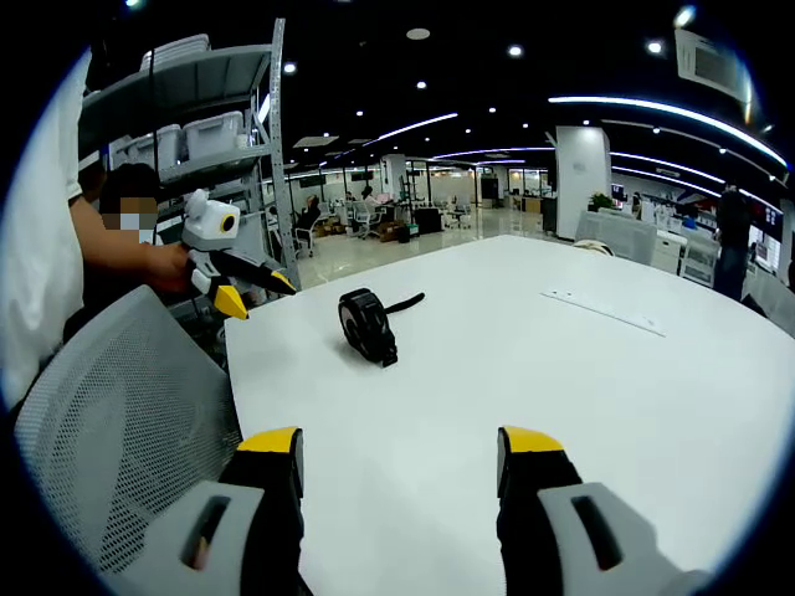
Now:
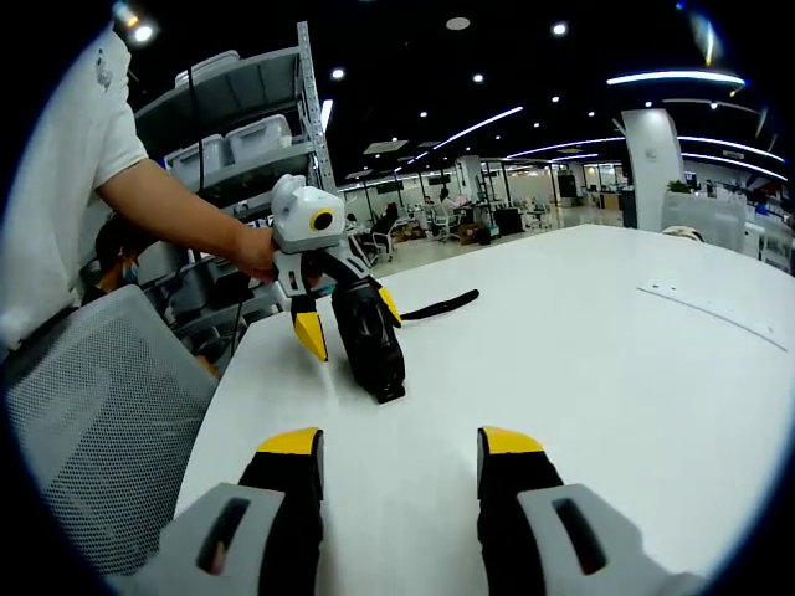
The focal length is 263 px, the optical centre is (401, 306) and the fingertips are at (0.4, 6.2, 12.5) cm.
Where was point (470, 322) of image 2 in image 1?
[417, 323]
